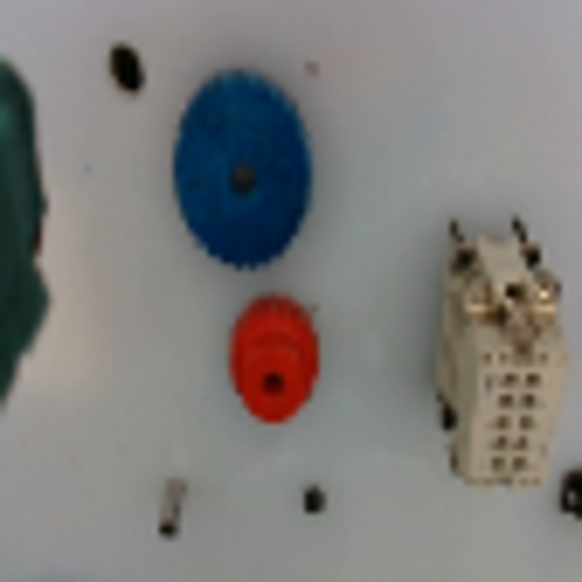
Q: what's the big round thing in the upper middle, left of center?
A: A blue gear
Q: checking depth order, the point at <100, 370> or the blue gear at pixel <245, 162> nearer the camera? Tell me briefly.
A: Looks like the blue gear at pixel <245, 162>.
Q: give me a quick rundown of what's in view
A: Several parts are spread out on a pale grey surface: a blue toothed disc, a smaller red toothed part, and a beige block with rows of holes. A few small dark bits and a little pin-like piece lie around them. Something dark green pokes in from the left and a black part is cut off at the right edge.
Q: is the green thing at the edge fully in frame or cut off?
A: Cut off by the frame edge
